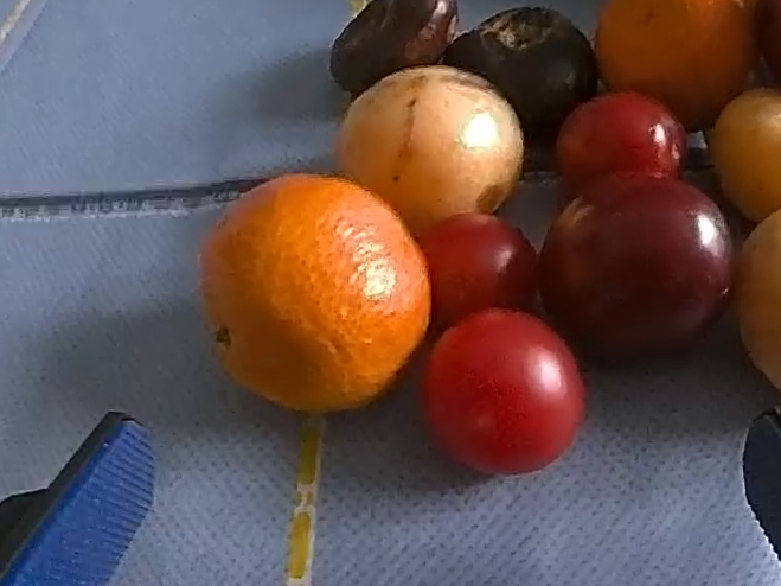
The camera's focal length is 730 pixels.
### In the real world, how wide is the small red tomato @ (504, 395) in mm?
30

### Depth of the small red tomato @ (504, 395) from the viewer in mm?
127

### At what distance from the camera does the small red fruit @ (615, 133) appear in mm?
169

